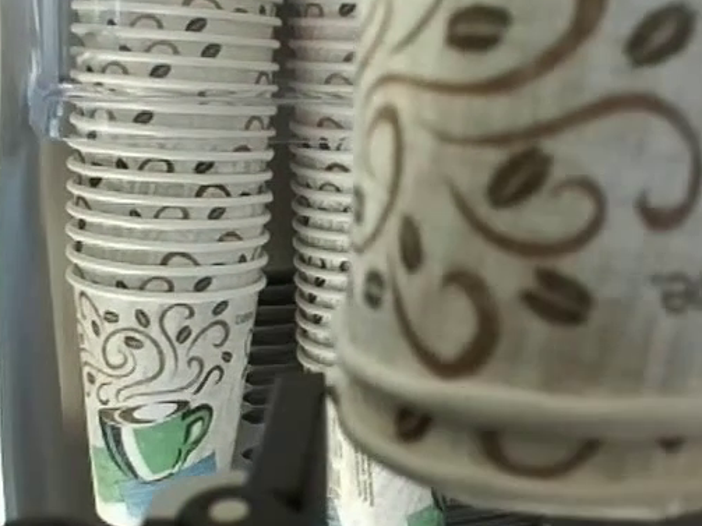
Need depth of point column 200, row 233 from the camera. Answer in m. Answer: 0.428
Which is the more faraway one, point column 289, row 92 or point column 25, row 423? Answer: point column 25, row 423
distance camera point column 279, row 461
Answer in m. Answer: 0.128
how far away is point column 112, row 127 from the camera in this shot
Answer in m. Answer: 0.418
